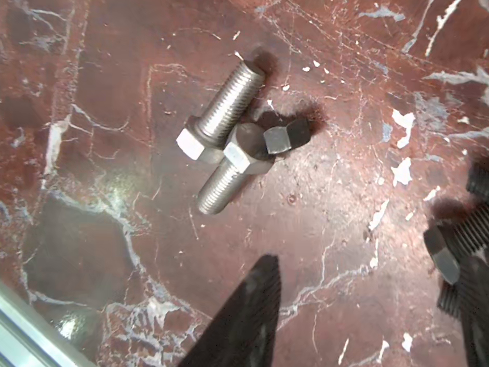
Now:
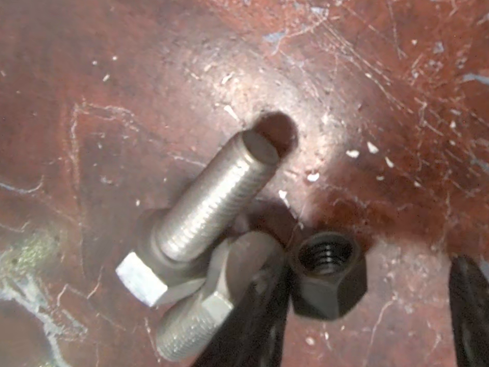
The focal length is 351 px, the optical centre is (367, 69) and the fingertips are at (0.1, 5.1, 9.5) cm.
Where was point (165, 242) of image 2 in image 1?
[204, 127]
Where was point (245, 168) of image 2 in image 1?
[247, 76]
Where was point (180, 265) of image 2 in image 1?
[213, 140]
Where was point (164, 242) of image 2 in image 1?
[203, 127]
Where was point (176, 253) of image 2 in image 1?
[210, 133]
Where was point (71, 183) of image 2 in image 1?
[145, 118]
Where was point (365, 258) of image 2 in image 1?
[320, 133]
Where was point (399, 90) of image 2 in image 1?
[327, 27]
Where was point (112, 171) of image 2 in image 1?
[170, 105]
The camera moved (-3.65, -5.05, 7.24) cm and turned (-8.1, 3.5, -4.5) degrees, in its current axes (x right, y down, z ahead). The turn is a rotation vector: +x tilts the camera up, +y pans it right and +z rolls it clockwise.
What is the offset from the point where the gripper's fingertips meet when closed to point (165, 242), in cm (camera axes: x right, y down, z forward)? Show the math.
Same point in image 1: (204, 127)
Lens distortion: small
With the camera's turn undone = (204, 127) rotated by (8.1, -3.5, 4.5) degrees = (177, 64)
Parallax in y = 64 - 242 = -178 px
Pixels from centre = 64 - 69 = -5 px
Depth = (focal length * move down - pixels from centre * move ahead) / parallax = (351 * (-5.05) - (-5) * 7.24) / (-178) = (-1772.55 - (-36.2)) / (-178) = -1736.35 / (-178) = 9.8 cm
Right of the camera ≈ -5.6 cm
Down from the camera ≈ 4.5 cm
From the fingertips = (right, down, depth) - fingertips = (-5.6, 4.5, 9.8) - (0.1, 5.1, 9.5) = (-5.7, -0.6, 0.3) cm
Between the fingers? no
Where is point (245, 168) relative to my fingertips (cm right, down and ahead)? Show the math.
Same point in image 1: (247, 76)
Lens distortion: small
With the camera's turn undone = (247, 76) rotated by (8.1, -3.5, 4.5) degrees = (223, 15)
Parallax in y = 15 - 168 = -153 px
Pixels from centre = 15 - 69 = -54 px
Depth = (focal length * move down - pixels from centre * move ahead) / parallax = (351 * (-5.05) - (-54) * 7.24) / (-153) = (-1772.55 - (-390.96)) / (-153) = -1381.59 / (-153) = 9.0 cm
Right of the camera = (x - centre x) * depth / focal length = (245 - 367) * 9.0 / 351 = -3.1 cm
Down from the camera = (y - centre y) * depth / focal length = (168 - 69) * 9.0 / 351 = 2.5 cm
From the fingertips = (right, down, depth) - fingertips = (-3.1, 2.5, 9.0) - (0.1, 5.1, 9.5) = (-3.2, -2.6, -0.5) cm
Between the fingers? no
